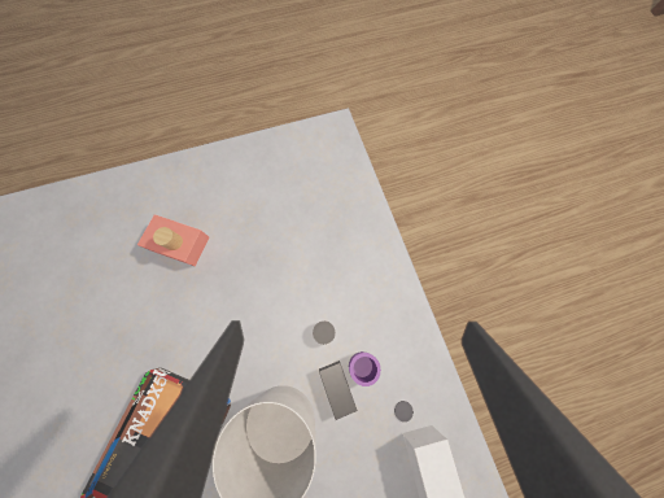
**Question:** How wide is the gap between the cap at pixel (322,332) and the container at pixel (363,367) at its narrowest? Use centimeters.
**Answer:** 3.3 centimeters.

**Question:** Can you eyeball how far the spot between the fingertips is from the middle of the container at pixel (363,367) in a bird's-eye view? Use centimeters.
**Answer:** 6.3 centimeters.

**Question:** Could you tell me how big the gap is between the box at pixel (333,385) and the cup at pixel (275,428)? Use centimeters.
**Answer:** 2.3 centimeters.

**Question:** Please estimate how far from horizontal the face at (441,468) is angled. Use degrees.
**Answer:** 0°.

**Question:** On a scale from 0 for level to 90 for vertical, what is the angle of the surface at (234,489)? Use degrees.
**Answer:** 88°.

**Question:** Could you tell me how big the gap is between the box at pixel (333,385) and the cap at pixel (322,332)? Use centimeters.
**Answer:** 2.6 centimeters.

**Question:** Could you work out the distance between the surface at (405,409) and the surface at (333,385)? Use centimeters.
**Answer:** 10.1 centimeters.

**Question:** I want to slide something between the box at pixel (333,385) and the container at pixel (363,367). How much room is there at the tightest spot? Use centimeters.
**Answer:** 0.7 centimeters.

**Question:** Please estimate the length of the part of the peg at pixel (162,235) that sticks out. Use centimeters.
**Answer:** 2.7 centimeters.

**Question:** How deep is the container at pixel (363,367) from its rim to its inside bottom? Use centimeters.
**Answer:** 3.2 centimeters.

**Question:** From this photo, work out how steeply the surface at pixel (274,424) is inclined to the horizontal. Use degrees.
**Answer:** 0°.

